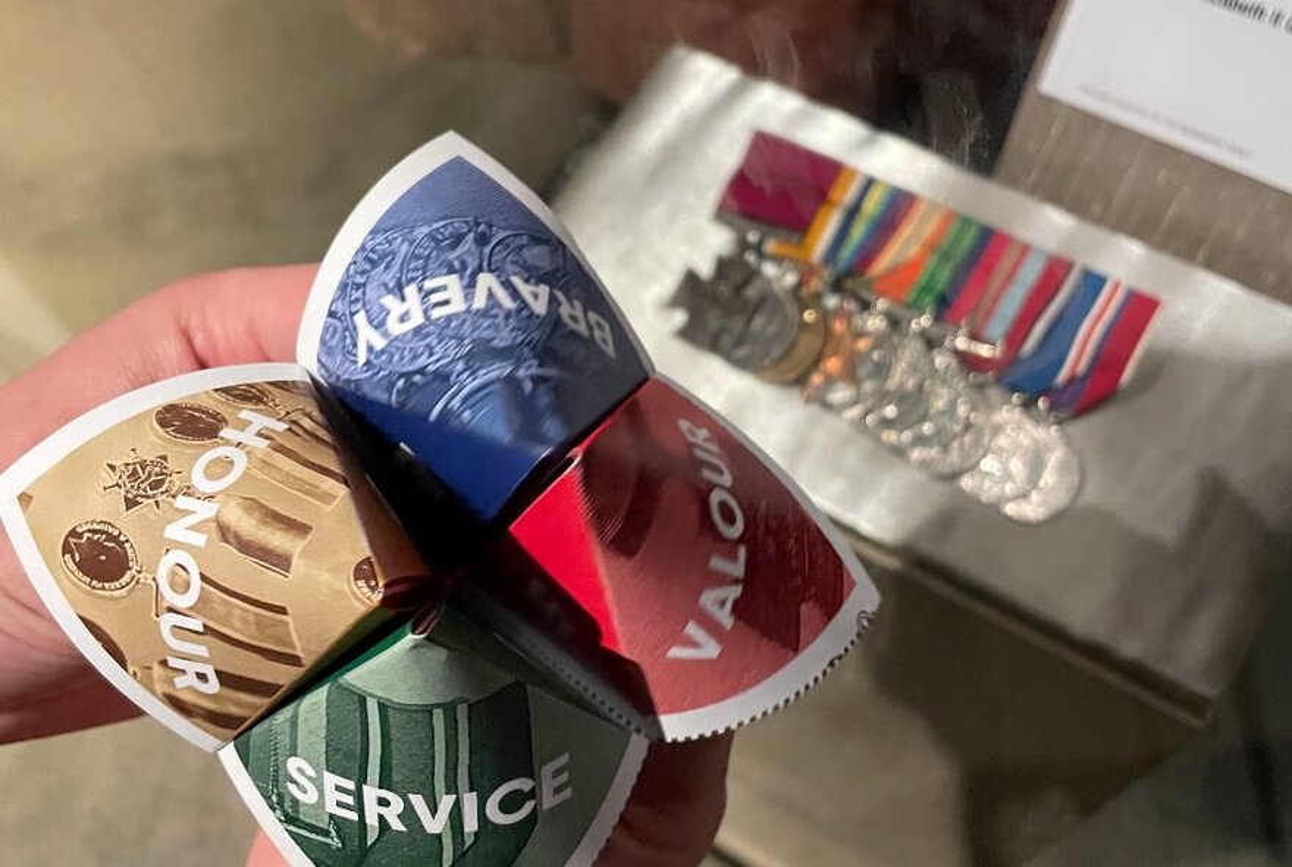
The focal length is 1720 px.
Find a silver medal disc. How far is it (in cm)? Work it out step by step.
Location: (1025, 468)
Edges: (991, 416), (1054, 513)
Size in the image = sqrt((1054 - 991)**2 + (513 - 416)**2) = 116 px
True size ~ 3.7 cm
Depth = focal length * true size / size in the image = 1720 * 3.7 / 116 = 54.9 cm
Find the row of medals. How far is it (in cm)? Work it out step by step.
Location: (886, 378)
Edges: (689, 272), (1079, 487)
Size in the image = sqrt((1079 - 689)**2 + (487 - 272)**2) = 445 px
True size ~ 14.6 cm
Depth = focal length * true size / size in the image = 1720 * 14.6 / 445 = 56.4 cm
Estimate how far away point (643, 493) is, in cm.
35.0
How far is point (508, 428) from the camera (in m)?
0.345
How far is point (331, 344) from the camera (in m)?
0.356
